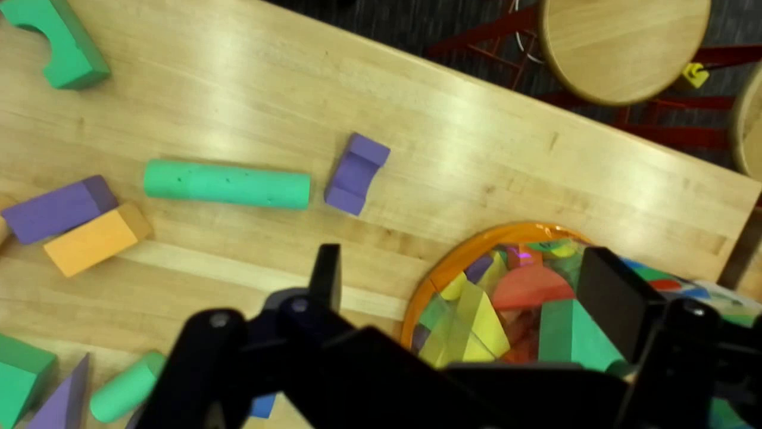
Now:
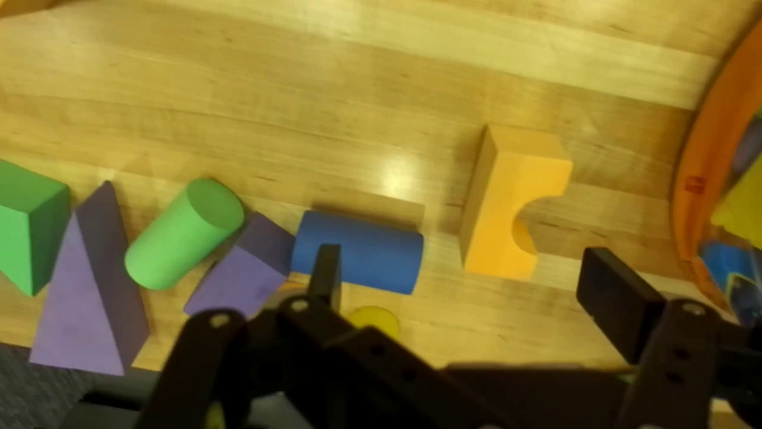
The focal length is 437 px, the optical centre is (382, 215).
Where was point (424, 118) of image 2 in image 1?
hidden
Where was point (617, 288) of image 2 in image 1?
on the gripper
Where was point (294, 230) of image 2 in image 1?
hidden
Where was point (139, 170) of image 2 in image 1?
[111, 346]
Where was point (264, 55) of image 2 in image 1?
[203, 290]
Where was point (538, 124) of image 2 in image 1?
hidden
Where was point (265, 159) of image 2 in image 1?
hidden
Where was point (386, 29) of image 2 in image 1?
[265, 282]
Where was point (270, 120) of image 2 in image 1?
hidden
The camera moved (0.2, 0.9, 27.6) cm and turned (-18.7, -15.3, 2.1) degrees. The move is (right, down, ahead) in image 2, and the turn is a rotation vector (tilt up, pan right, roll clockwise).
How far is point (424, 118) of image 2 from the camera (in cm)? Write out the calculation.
Same point in image 1: hidden, so can't triangulate
Depth ≈ 24.4 cm
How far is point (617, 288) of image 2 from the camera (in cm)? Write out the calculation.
Same point in image 1: it moves with the camera, so can't triangulate
Depth ≈ 13.6 cm
